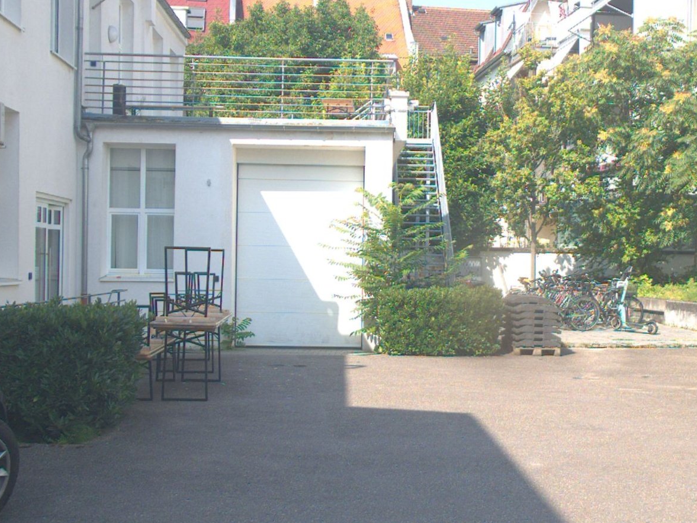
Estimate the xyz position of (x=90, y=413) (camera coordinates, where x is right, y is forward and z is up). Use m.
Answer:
(-2.14, 8.06, -1.21)

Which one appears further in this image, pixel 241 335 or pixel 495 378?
pixel 241 335

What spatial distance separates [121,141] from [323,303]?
15.5 ft

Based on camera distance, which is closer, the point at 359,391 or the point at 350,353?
the point at 359,391

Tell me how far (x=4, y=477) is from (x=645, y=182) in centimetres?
2096

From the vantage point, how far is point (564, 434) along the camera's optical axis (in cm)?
847

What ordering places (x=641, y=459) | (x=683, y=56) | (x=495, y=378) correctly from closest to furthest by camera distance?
1. (x=641, y=459)
2. (x=495, y=378)
3. (x=683, y=56)

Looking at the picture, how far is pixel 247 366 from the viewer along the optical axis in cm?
1366

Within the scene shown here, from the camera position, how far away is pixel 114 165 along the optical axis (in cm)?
1841

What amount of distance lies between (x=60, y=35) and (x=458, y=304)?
8437 millimetres

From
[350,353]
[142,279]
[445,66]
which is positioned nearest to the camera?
[350,353]

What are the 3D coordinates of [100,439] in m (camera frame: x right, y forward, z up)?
(-2.01, 7.88, -1.38)

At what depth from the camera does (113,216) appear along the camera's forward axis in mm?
18266

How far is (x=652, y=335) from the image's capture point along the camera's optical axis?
62.6ft

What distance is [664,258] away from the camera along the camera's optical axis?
25780 millimetres

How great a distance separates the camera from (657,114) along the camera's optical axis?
23.9 meters

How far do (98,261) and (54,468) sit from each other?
11396 millimetres

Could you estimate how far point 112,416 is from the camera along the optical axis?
26.9ft

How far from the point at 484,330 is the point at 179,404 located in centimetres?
727

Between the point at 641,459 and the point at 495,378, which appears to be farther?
the point at 495,378

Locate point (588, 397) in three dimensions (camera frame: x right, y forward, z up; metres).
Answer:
(2.83, 11.18, -1.52)

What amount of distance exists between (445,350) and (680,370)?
377 cm

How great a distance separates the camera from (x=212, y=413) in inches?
371
